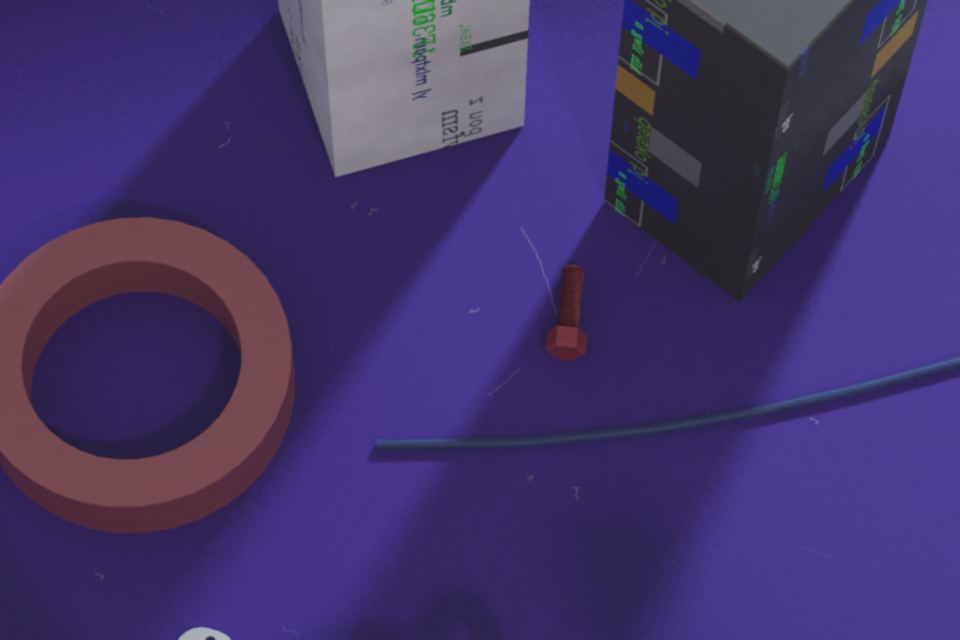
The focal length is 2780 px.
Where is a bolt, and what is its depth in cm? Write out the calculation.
Position in the image: (569, 311)
Edge pixels: (564, 359), (574, 265)
Size in the image = √((574 − 564)² + (359 − 265)²) = 95 px
Physical size ≈ 3.5 cm
Distance = focal length × physical size / size in the image = 2780 × 3.5 / 95 = 102.4 cm
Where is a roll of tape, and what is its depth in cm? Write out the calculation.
Position in the image: (184, 469)
Edge pixels: (147, 218), (147, 531)
Size in the image = 531 − 218 = 313 px
Physical size ≈ 11.3 cm
Distance = focal length × physical size / size in the image = 2780 × 11.3 / 313 = 100.4 cm
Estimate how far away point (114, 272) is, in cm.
98.2
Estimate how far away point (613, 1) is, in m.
1.053
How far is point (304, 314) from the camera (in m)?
0.995
